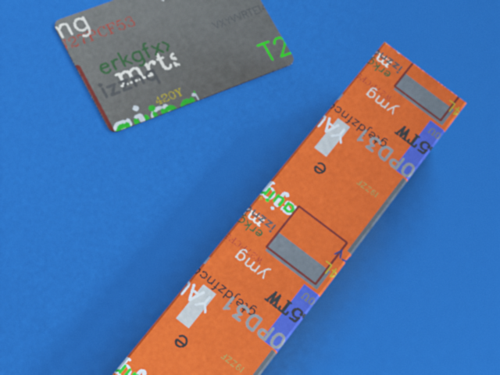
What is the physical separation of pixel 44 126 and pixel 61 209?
3.5 centimetres

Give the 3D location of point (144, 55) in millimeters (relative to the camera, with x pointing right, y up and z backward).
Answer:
(-43, 53, -630)

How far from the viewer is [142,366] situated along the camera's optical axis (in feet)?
1.745

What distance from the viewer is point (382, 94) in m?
0.597

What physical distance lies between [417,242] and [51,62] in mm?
163

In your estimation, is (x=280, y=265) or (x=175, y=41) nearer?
(x=280, y=265)

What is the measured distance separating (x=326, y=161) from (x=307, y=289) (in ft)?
0.171

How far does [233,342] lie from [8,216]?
4.21 inches

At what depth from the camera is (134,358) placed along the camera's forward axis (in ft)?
1.746

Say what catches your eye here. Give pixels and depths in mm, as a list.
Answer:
- card (168,53): 633 mm

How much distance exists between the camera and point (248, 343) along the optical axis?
544 millimetres

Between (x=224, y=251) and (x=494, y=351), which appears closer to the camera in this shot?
(x=224, y=251)

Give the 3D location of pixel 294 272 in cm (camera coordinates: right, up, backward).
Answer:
(1.6, -3.0, -55.8)

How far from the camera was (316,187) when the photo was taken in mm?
574

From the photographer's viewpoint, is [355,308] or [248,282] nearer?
[248,282]

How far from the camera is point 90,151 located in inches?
23.95

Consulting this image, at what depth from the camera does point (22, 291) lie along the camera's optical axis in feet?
1.900

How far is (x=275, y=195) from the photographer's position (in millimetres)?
569
